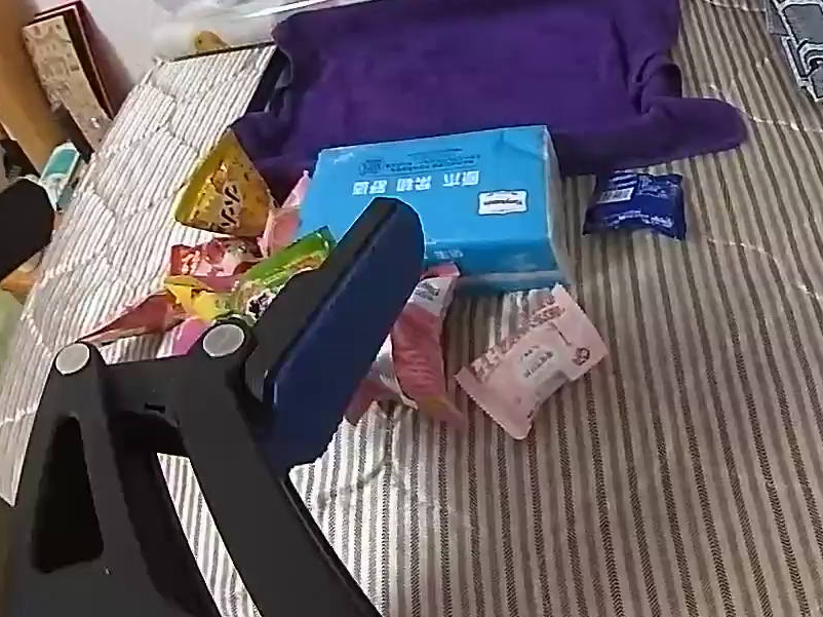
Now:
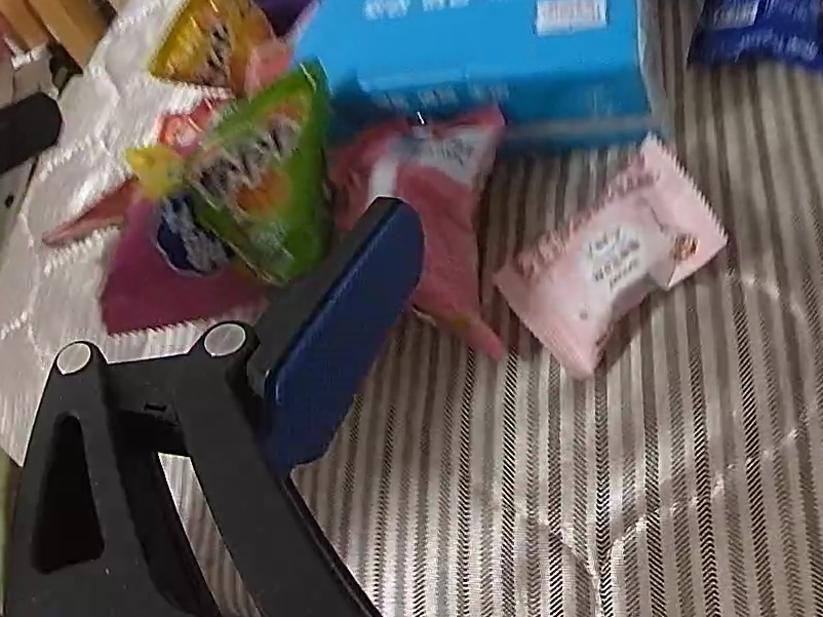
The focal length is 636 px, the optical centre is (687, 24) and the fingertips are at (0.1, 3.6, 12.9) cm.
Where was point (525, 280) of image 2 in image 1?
[478, 378]
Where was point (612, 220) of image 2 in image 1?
[534, 338]
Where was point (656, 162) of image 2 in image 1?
[562, 300]
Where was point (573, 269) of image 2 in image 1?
[510, 370]
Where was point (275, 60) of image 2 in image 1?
[286, 221]
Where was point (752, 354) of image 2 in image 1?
[630, 422]
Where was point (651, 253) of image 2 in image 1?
[560, 358]
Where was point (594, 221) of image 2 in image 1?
[522, 339]
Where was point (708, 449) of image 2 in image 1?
[604, 483]
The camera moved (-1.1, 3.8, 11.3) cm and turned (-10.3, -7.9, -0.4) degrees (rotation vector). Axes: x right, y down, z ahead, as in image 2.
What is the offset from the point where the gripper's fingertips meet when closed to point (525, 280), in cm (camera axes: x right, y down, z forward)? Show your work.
In image 1: (478, 378)
Lens distortion: too large to triangulate
Depth by eye: about 20.5 cm
Right of the camera: about -5.7 cm
Down from the camera: about 9.0 cm
Offset = (right, down, depth) - fingertips = (-5.7, 9.0, 20.5) - (0.1, 3.6, 12.9) = (-5.8, 5.4, 7.6) cm
Between the fingers? no
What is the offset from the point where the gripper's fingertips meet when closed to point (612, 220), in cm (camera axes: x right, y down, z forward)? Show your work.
In image 1: (534, 338)
Lens distortion: too large to triangulate
Depth by eye: about 20.5 cm
Right of the camera: about -2.5 cm
Down from the camera: about 6.6 cm
Offset = (right, down, depth) - fingertips = (-2.5, 6.6, 20.5) - (0.1, 3.6, 12.9) = (-2.6, 3.0, 7.6) cm
Between the fingers? no
